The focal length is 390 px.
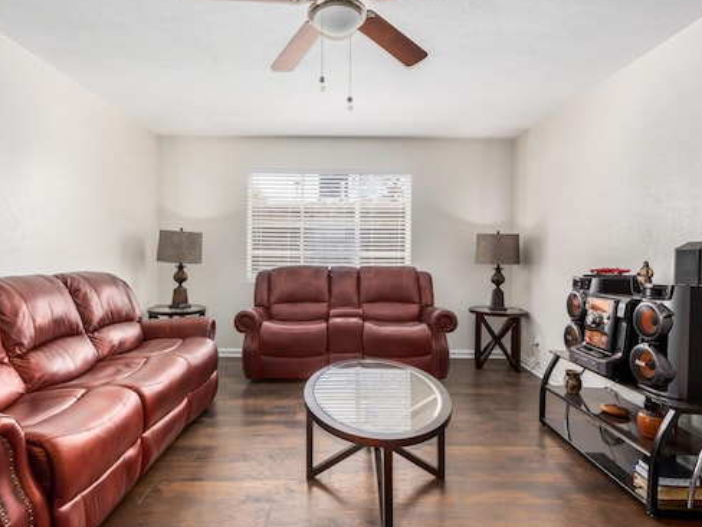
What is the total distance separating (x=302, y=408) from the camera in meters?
3.11

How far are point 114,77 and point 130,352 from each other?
83.0 inches

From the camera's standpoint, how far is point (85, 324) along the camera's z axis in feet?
8.74

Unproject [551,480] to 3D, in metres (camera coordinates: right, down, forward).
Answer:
(1.08, 1.17, 2.23)

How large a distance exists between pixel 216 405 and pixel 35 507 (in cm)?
178

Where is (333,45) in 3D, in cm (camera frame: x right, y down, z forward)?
(-12, -140, 248)

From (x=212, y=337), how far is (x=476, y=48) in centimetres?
288

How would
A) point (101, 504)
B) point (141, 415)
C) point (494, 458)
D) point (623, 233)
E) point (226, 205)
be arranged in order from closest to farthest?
point (101, 504)
point (141, 415)
point (494, 458)
point (623, 233)
point (226, 205)

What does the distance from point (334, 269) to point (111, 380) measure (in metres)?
2.66

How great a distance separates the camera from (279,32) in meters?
2.35

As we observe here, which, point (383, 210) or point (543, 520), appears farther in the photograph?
point (383, 210)

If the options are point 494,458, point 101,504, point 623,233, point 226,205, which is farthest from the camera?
point 226,205

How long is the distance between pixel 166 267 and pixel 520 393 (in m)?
3.97

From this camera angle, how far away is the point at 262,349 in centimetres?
370

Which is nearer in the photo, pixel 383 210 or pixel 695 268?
pixel 695 268

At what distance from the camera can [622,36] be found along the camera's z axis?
2.45 m

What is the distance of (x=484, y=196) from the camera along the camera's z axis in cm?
474

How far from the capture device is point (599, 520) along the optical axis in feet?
6.33

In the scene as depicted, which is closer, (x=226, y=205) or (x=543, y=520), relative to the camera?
(x=543, y=520)

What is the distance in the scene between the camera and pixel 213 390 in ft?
9.88

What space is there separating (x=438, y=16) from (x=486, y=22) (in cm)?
30

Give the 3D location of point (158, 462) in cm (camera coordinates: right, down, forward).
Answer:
(-112, 116, 228)

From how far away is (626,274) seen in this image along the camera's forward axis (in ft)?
8.79
